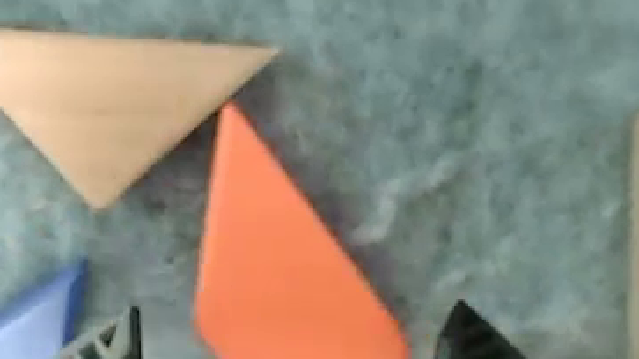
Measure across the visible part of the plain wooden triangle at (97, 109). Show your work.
Real size ≈ 2.3 cm
Endpoints: (91, 206), (103, 36)
Size in the image = √((103 - 91)² + (206 - 36)²) = 170 px
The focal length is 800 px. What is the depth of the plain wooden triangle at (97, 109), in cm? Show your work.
Depth = focal length × real size / size in the image = 800 × 2.3 / 170 = 10.8 cm
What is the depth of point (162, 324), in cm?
12.5
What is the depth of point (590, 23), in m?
0.111
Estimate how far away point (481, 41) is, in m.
0.113
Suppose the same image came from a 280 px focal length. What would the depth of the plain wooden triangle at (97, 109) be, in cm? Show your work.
Depth = focal length × real size / size in the image = 280 × 2.3 / 170 = 3.8 cm
